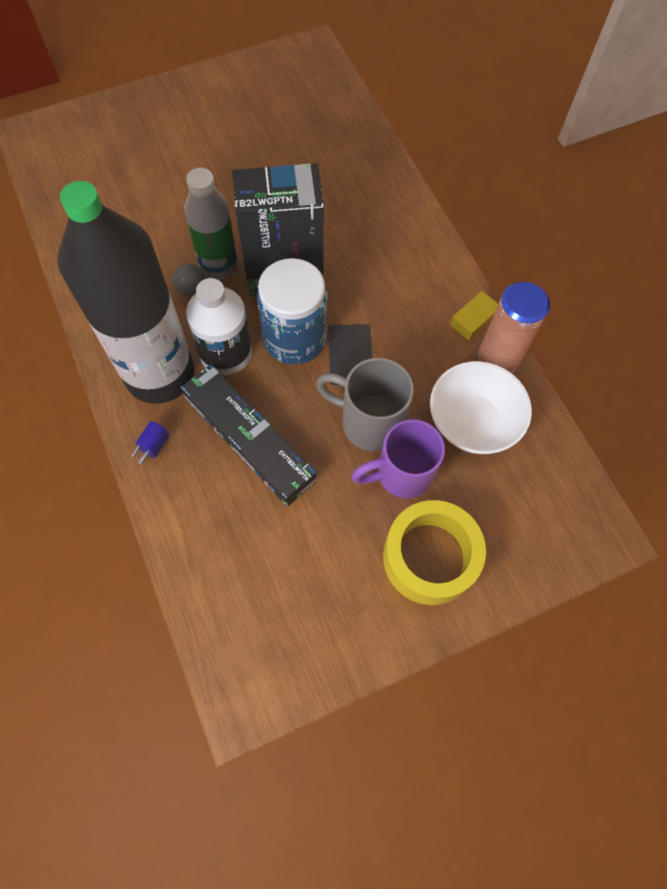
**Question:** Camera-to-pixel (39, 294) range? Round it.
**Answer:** About 170 centimeters

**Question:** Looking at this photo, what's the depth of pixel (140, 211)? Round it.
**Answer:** About 96 centimeters

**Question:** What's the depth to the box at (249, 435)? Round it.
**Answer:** About 79 centimeters

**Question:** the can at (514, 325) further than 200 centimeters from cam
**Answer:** No

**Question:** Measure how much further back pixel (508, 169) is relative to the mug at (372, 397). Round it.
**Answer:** About 102 centimeters

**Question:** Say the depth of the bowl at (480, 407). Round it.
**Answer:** About 85 centimeters

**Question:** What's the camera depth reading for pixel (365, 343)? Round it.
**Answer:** About 88 centimeters

